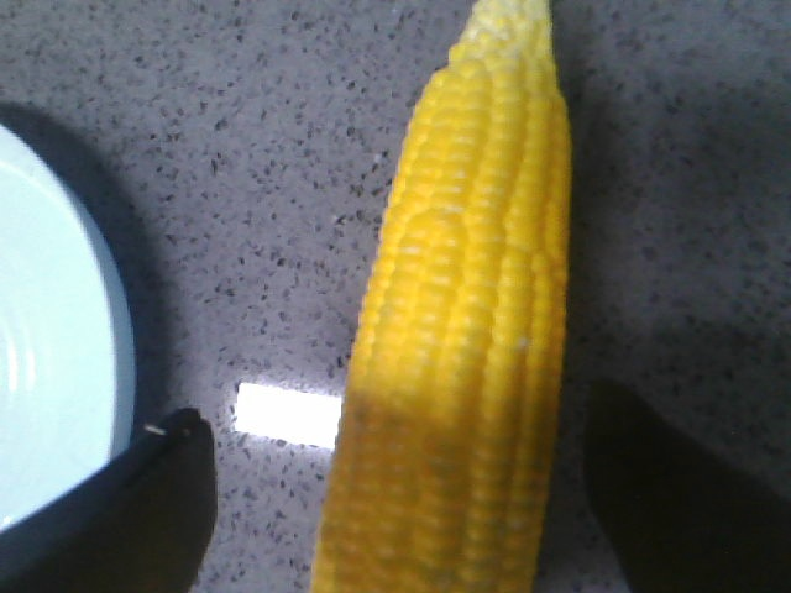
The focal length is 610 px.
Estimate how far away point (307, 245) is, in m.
0.18
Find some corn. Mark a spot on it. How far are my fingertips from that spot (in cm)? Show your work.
Where the fingertips would meet: pixel (407, 449), depth ≈ 11.7 cm
Corn: pixel (438, 491), depth ≈ 11.8 cm
Ahead = object depth - fingertip depth = 11.8 - 11.7 = 0.1 cm
Right of the fingertips ≈ 0.6 cm
Down from the fingertips ≈ 0.8 cm
Total distance = √(ahead² + right² + down²) = √(0.1² + 0.6² + 0.8²) = 1.0 cm
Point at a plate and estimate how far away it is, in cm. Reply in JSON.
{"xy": [67, 352], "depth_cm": 19.0}
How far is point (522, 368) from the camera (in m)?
0.12
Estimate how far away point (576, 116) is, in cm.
16.6
